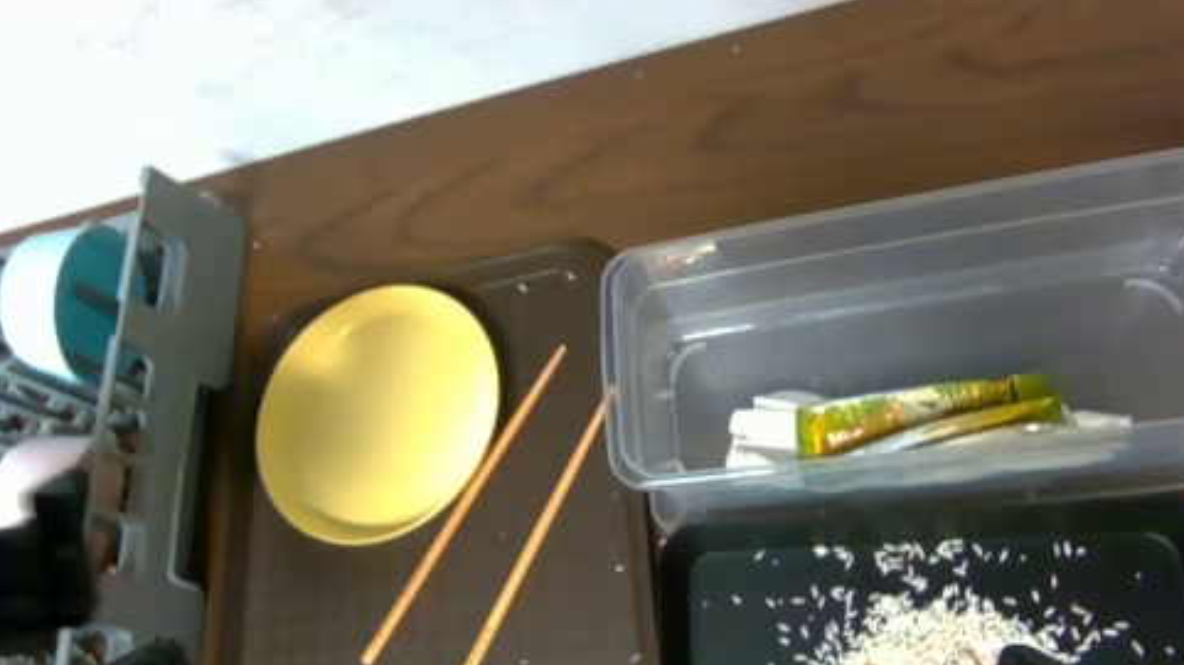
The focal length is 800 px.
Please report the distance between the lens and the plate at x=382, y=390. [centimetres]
It's 56.8cm away.
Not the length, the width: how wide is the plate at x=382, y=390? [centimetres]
I'd put it at 18.8cm.
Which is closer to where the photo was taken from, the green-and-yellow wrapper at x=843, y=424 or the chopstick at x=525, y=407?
The green-and-yellow wrapper is the nearer one.
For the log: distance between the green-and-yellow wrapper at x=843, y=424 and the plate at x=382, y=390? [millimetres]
Close to 315mm.
